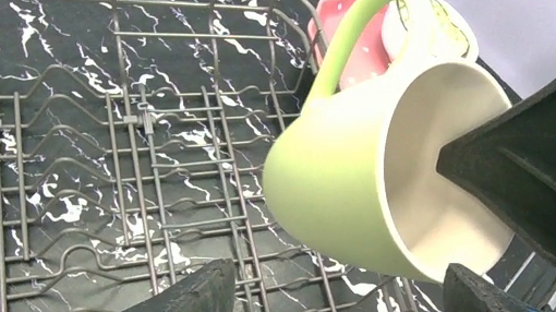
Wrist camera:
In image terms, the vertical direction the pale yellow-green mug at 361,196 must move to reach the dish rack at 82,141 is up.
Horizontal move in the image needed to bring the pale yellow-green mug at 361,196 to the dish rack at 82,141: left.
With the pale yellow-green mug at 361,196 as reference, camera depth of the dish rack at 82,141: farther.
